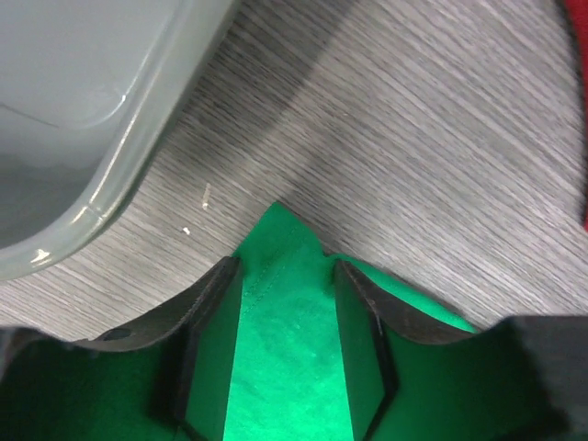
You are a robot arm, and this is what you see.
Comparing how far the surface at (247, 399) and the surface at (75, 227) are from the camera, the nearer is the surface at (75, 227).
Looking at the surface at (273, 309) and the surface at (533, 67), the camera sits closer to the surface at (533, 67).
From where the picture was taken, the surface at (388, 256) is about 15.3 centimeters away.
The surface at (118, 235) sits 15.3 centimeters from the camera.
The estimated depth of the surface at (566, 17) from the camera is 12.2 centimeters.
